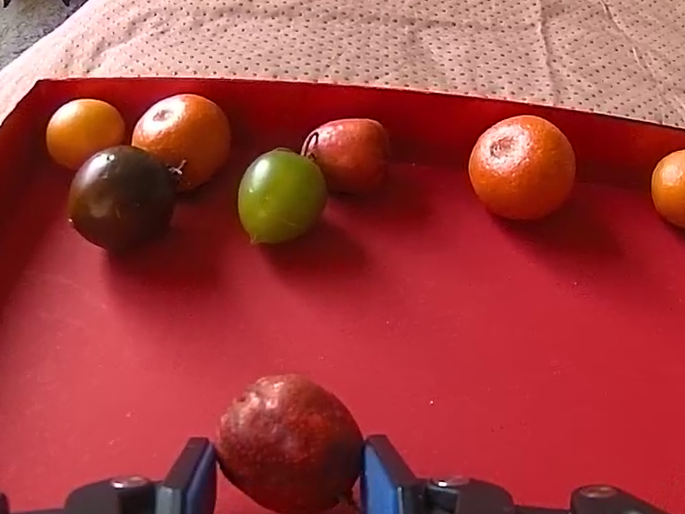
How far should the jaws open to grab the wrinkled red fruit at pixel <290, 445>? 0.034 m
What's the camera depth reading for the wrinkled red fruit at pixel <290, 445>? 0.144 m
